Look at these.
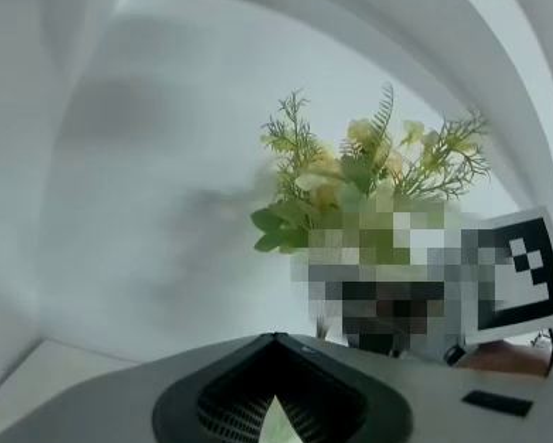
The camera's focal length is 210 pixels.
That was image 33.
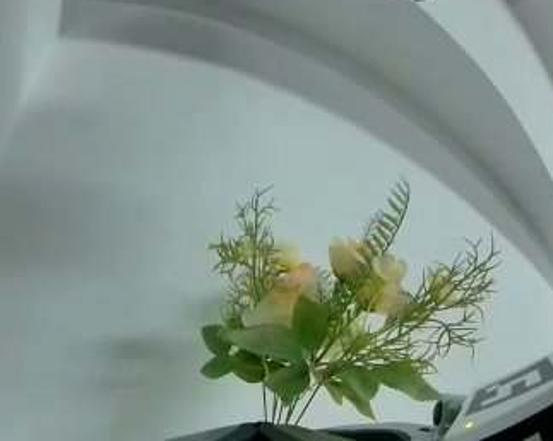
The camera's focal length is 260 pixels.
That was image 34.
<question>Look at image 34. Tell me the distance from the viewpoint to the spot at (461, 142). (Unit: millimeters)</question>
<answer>605 millimeters.</answer>
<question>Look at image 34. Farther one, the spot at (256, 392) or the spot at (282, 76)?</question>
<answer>The spot at (282, 76).</answer>
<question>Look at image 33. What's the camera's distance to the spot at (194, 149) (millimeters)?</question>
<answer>250 millimeters.</answer>
